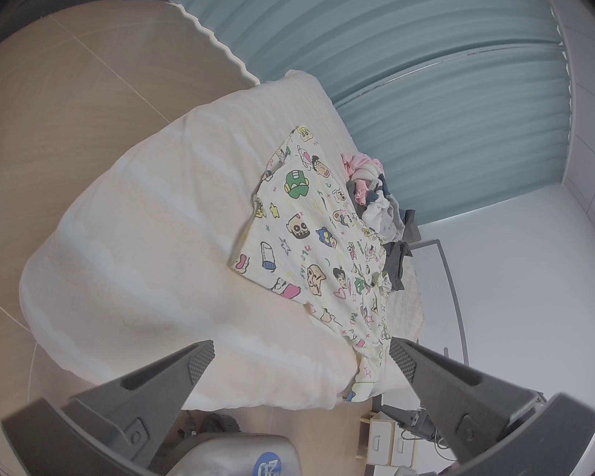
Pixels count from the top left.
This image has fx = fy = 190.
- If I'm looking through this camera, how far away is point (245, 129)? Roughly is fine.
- 11 inches
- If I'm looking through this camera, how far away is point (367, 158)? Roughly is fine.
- 28 inches
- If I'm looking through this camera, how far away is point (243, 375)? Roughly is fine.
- 6 inches
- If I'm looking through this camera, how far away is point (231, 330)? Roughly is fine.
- 6 inches
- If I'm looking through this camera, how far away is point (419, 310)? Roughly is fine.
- 51 inches
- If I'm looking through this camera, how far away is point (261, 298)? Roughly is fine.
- 7 inches
